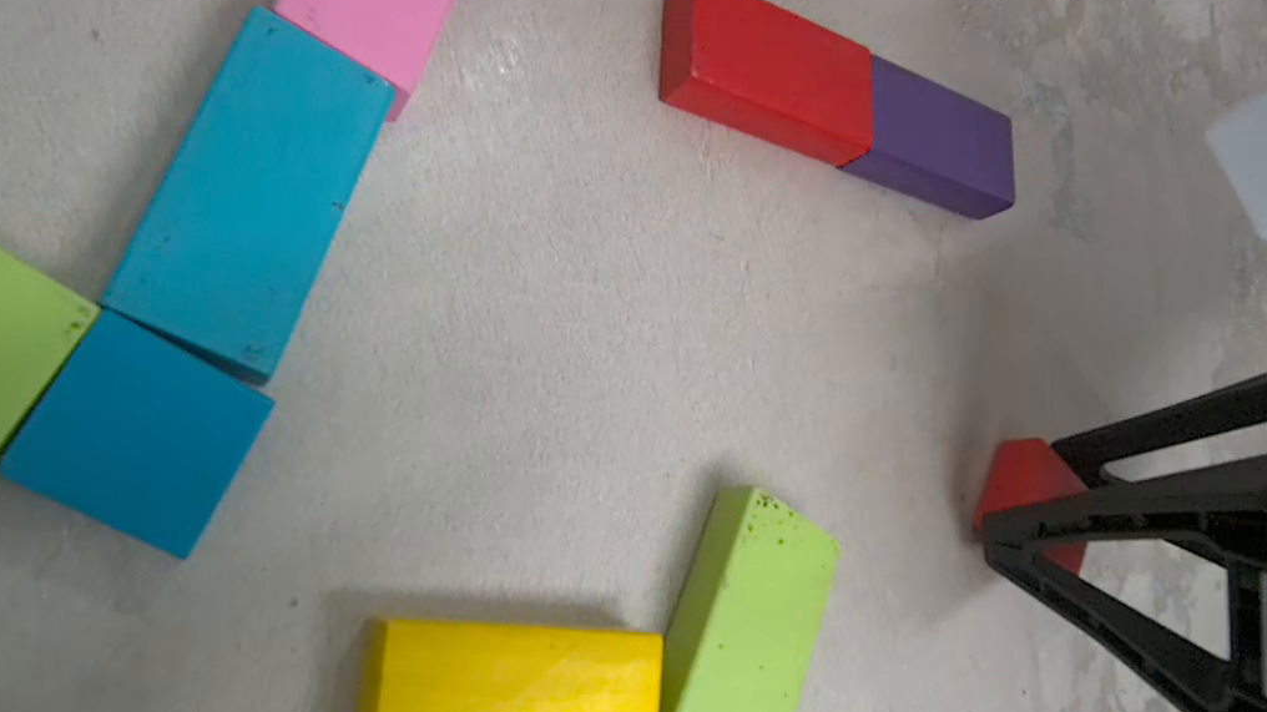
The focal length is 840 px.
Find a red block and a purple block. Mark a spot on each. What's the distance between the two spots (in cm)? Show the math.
Red block: pixel (757, 70), depth ≈ 21.1 cm
Purple block: pixel (939, 153), depth ≈ 24.1 cm
Difference in the image plane ≈ 5.8 cm
Depth difference = 24.1 - 21.1 = 3.0 cm
Distance = √(difference in the image plane² + depth difference²) = √(5.8² + 3.0²) = 6.5 cm
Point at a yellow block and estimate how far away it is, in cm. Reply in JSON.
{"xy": [499, 708], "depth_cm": 15.6}
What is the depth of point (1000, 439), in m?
0.26
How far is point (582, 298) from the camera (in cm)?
19.2
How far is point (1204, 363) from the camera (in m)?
0.32
